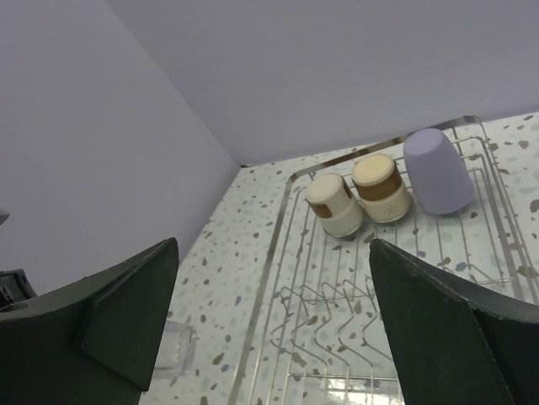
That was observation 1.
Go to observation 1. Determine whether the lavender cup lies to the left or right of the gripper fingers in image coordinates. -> right
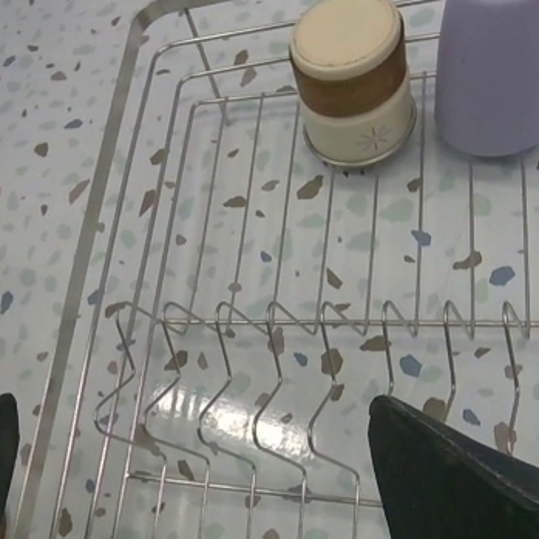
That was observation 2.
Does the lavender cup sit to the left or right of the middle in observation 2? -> right
